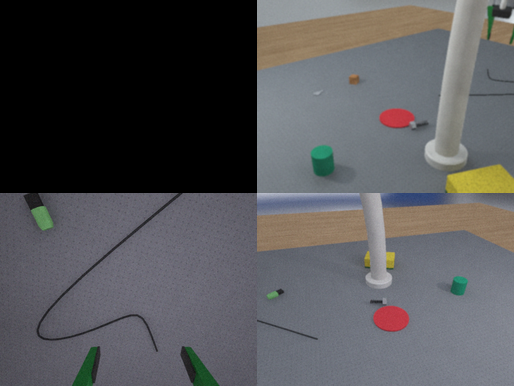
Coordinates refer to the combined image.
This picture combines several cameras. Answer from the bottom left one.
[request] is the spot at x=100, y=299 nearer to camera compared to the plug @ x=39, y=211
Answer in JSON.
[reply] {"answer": false}
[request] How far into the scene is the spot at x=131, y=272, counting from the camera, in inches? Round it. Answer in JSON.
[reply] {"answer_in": 10}
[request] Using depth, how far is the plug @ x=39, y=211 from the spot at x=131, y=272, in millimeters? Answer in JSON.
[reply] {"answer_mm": 153}
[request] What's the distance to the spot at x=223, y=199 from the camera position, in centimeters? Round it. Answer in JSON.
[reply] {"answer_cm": 22}
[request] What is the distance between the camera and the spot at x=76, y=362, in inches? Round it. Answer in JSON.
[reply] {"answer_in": 12}
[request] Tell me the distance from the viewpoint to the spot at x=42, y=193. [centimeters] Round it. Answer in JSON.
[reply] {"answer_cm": 21}
